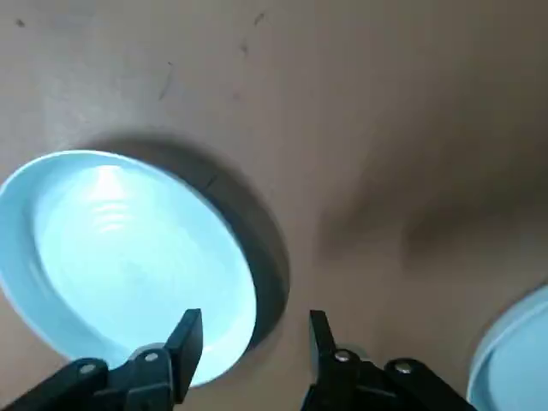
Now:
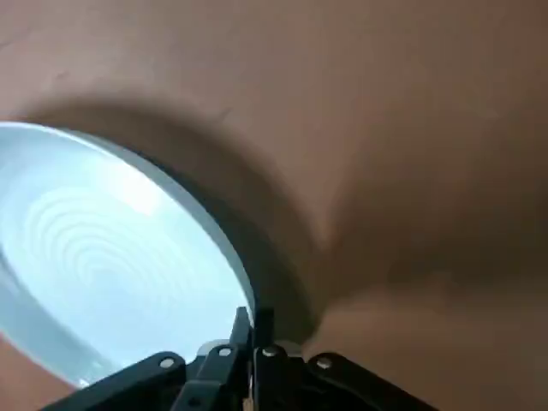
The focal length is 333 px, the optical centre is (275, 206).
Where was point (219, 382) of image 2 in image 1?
on the gripper
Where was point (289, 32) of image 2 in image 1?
[259, 127]
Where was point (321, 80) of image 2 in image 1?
[279, 154]
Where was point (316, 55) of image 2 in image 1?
[275, 140]
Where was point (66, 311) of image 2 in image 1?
[88, 326]
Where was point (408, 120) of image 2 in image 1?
[333, 177]
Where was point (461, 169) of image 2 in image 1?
[368, 206]
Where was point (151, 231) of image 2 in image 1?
[165, 255]
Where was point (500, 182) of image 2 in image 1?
[392, 214]
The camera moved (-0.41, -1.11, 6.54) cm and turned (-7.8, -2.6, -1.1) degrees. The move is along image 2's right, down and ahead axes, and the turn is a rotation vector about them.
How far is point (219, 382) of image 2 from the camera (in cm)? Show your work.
In image 1: it moves with the camera, so can't triangulate
Depth ≈ 8.7 cm
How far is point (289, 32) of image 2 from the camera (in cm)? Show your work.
In image 1: (259, 127)
Lens distortion: small
With the camera's turn undone = (259, 127) rotated by (7.8, 2.6, 1.1) degrees = (276, 77)
Shift in y = 77 - 32 = 45 px
Pixels from centre = 77 - 206 = -129 px
Depth = (focal length × move down - pixels from centre × move ahead) / shift = (333 × (-1.11) - (-129) × 6.54) / 45 = (-369.63 - (-843.66)) / 45 = 474.03 / 45 = 10.5 cm
